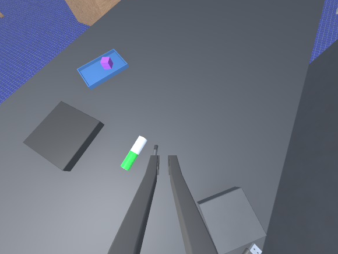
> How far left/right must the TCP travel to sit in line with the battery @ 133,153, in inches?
Left: 2.2 in
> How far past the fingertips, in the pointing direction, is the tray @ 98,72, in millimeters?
258 mm
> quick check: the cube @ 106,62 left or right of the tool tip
Left
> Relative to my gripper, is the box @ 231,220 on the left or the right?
Right
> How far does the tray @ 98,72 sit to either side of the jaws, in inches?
Left: 6.9 in
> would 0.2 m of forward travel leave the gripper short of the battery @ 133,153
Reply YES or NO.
NO
